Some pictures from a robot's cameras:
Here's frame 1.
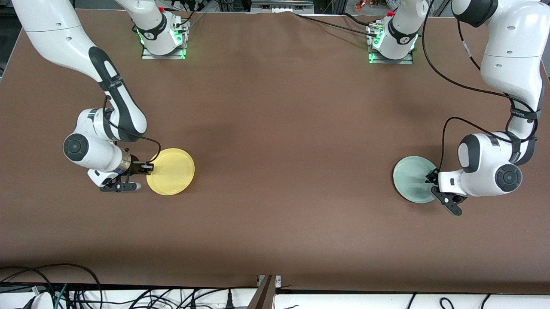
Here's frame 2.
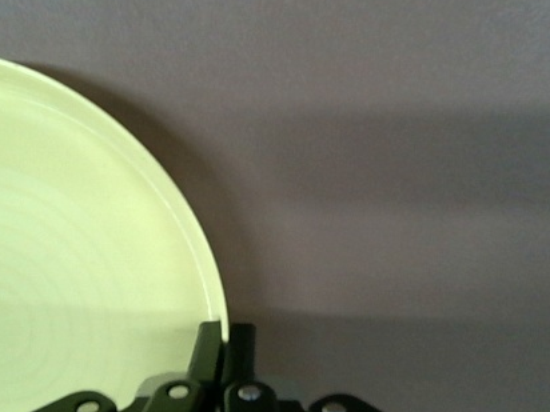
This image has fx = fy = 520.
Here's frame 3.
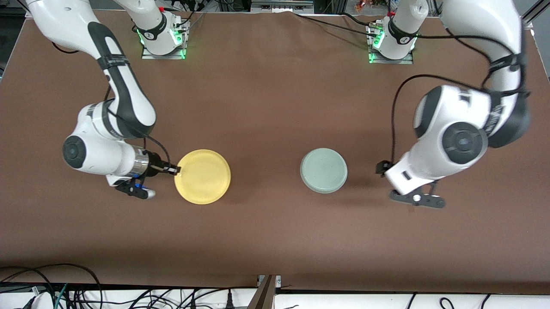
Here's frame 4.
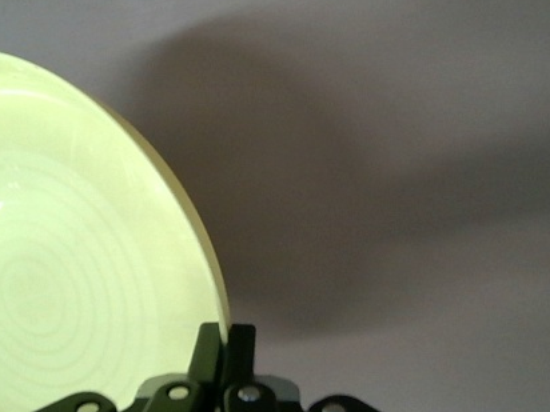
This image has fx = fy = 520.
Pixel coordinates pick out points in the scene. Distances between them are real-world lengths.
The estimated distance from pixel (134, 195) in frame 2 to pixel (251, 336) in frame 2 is 5.5 cm.
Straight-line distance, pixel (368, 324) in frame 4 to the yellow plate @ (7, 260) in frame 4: 19.6 cm.
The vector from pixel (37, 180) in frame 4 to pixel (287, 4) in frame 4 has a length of 14.1 cm.
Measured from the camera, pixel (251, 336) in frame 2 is 15.2 cm away.
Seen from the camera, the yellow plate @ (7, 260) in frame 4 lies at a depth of 19.6 cm.
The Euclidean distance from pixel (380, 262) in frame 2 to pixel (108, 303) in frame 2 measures 8.8 cm.
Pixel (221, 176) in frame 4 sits 28.9 cm from the camera.
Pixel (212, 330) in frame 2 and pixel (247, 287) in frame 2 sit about 2.1 cm from each other.
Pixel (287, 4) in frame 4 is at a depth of 24.4 cm.
